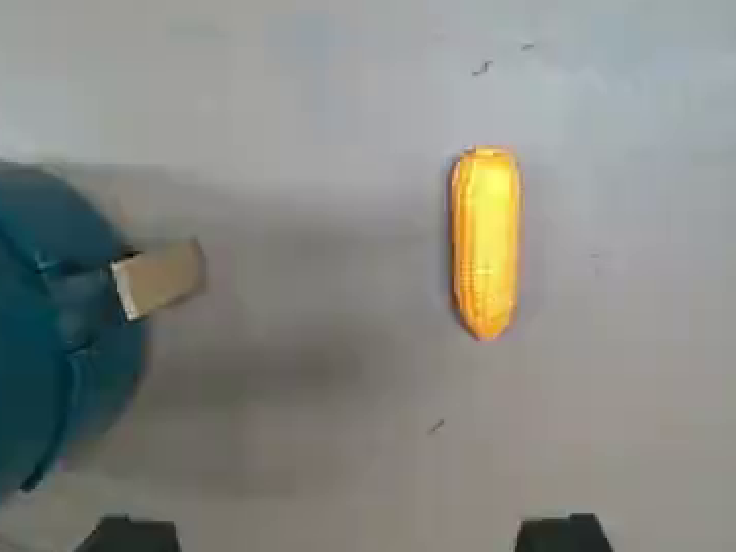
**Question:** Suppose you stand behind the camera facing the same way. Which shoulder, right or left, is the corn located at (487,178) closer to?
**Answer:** right

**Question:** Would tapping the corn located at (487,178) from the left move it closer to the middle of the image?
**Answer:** no

